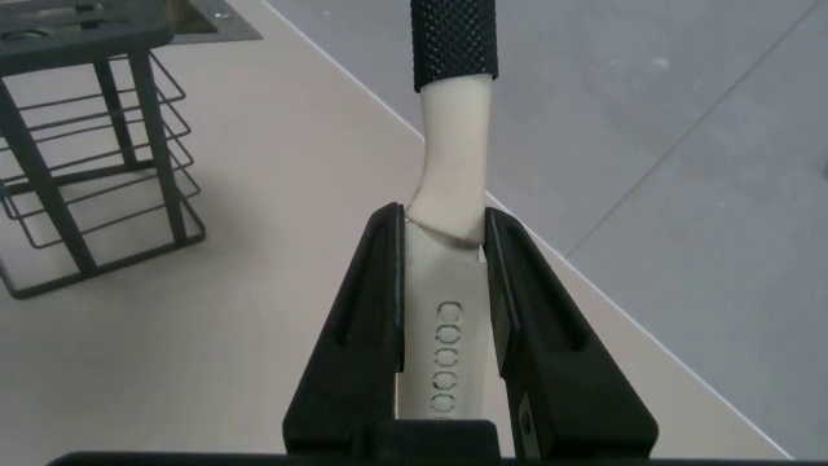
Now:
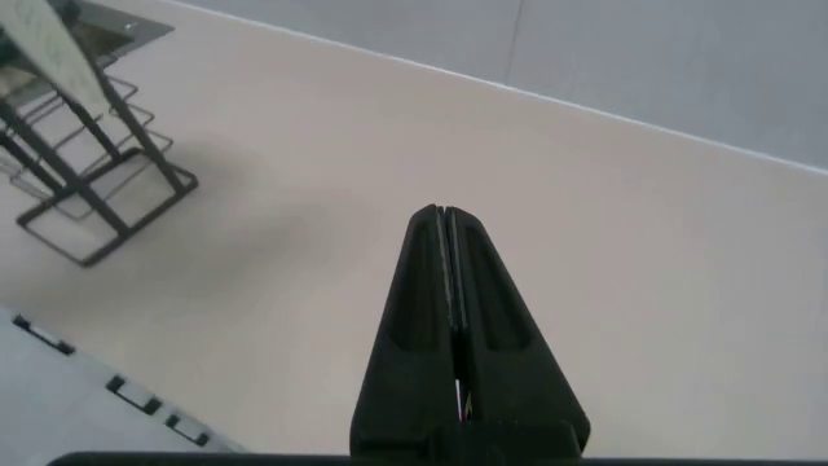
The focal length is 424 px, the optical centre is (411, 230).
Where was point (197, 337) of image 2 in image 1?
out of view
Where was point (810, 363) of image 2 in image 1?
out of view
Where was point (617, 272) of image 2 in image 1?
out of view
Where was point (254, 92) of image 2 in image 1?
[311, 147]
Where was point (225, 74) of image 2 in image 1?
[290, 113]
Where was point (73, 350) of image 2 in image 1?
out of view
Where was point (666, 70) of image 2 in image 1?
[760, 341]
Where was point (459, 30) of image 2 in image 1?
[553, 187]
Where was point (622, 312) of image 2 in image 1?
out of view
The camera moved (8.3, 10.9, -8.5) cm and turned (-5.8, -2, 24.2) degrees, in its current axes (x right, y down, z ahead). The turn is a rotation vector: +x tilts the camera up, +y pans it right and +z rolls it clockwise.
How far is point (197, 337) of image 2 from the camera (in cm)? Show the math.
In image 1: out of view, so can't triangulate
Depth ≈ 39.9 cm
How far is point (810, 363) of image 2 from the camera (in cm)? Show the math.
In image 1: out of view, so can't triangulate
Depth ≈ 42.1 cm
